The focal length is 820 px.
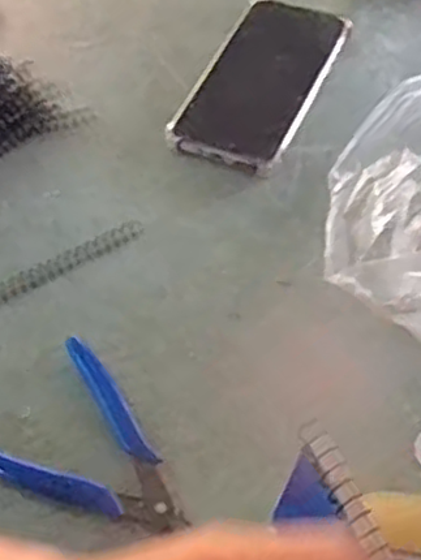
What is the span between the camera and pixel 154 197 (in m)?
0.55

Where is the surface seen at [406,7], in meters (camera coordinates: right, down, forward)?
(0.159, -0.222, 0.687)

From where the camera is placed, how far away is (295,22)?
64.4cm

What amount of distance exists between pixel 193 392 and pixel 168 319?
1.97 inches

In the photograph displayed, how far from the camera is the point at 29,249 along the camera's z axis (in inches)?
19.92

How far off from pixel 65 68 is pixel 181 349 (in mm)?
275

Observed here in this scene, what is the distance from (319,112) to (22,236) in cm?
22.7

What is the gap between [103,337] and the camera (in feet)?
1.55

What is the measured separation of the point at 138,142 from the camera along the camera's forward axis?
1.907 feet

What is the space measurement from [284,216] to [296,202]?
0.02m

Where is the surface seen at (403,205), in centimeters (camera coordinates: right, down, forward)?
(12.0, -4.6, 51.5)

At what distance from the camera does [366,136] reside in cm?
53.3

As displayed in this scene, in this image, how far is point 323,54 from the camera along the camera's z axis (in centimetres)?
62.6

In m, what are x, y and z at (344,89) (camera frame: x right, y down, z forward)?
(0.097, -0.138, 0.607)

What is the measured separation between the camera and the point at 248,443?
43.3cm

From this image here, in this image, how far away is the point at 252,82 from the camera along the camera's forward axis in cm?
59.9
